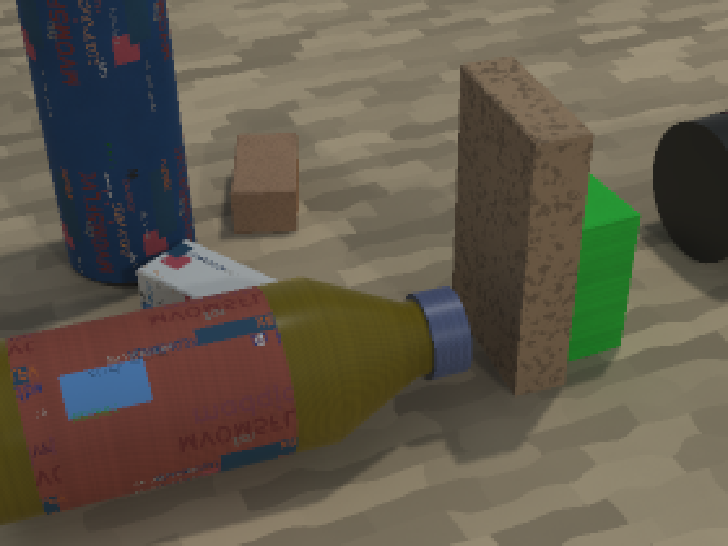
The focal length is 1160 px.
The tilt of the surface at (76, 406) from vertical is 45 deg.
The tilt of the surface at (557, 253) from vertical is 0 deg.
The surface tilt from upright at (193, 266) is 90 deg.
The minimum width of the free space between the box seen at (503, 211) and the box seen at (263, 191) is 8.3 cm.
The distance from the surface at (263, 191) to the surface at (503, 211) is 13.6 cm.
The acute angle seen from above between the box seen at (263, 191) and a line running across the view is 88 deg.
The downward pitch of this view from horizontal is 34 deg.
